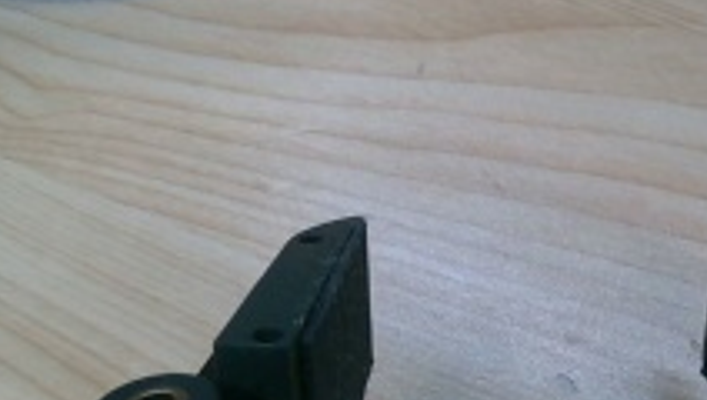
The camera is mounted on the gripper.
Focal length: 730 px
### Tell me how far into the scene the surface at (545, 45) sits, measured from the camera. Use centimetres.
about 15.8 centimetres

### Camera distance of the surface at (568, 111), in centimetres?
about 14.6 centimetres

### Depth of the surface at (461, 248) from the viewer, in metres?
about 0.132 metres

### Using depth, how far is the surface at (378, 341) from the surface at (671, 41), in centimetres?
about 9.2 centimetres

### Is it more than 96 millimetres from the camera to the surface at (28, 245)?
yes

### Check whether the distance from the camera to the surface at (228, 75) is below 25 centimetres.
yes

